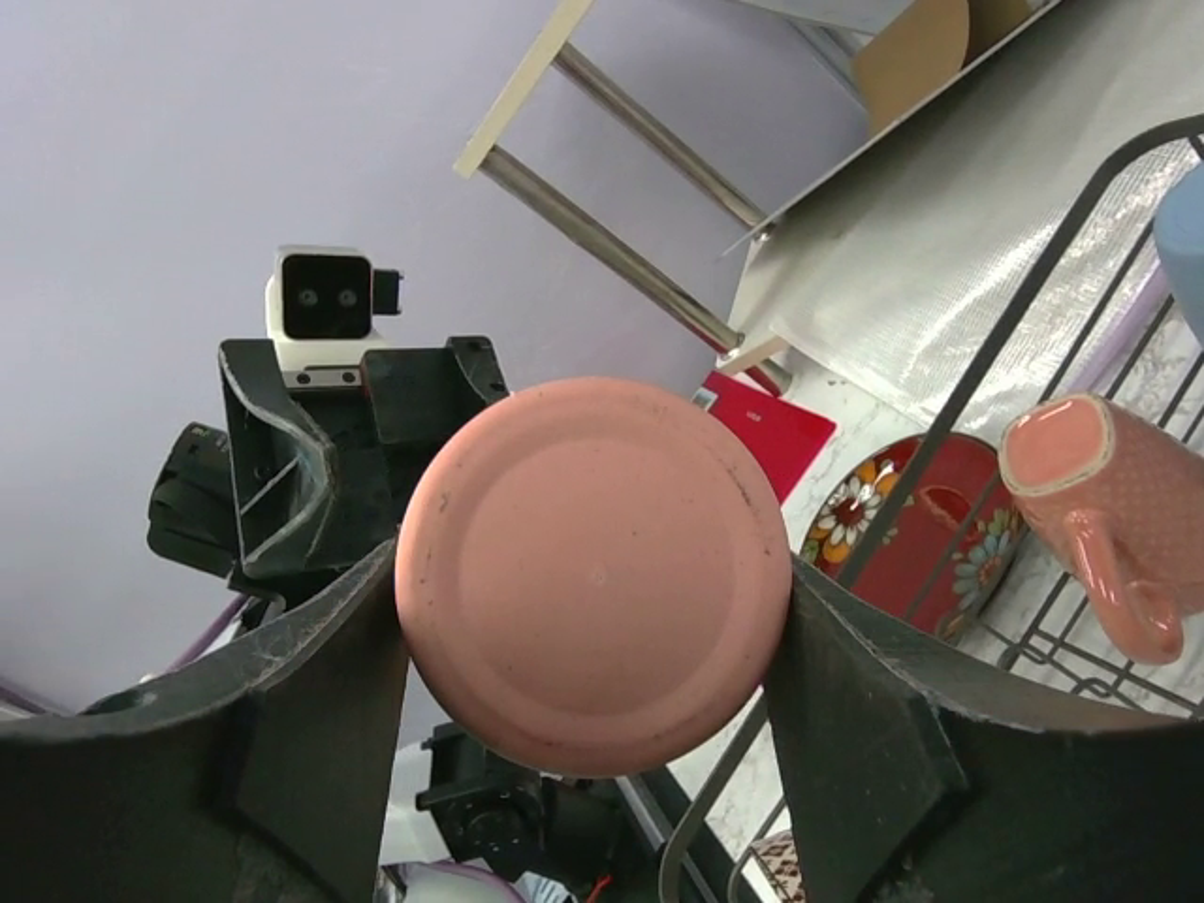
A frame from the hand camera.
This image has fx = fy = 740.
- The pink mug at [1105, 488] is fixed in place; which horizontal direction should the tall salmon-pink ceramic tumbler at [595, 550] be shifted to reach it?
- right
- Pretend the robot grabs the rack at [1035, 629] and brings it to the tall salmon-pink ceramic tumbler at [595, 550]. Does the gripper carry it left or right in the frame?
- left
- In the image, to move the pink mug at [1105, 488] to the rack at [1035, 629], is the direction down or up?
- down
